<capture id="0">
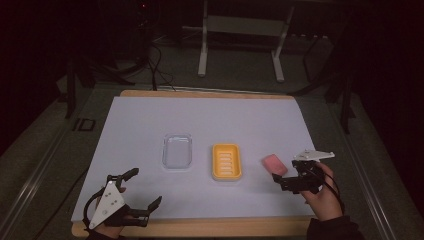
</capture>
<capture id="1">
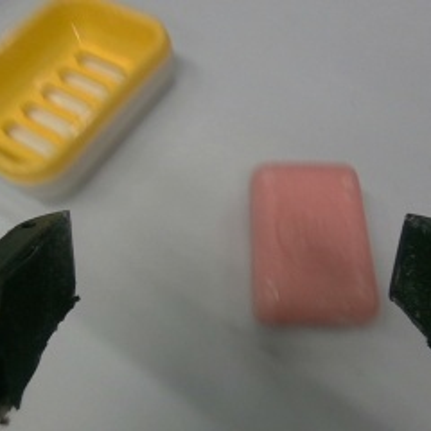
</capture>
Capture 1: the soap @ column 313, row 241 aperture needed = 5.3 centimeters
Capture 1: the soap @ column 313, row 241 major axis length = 7.8 centimeters
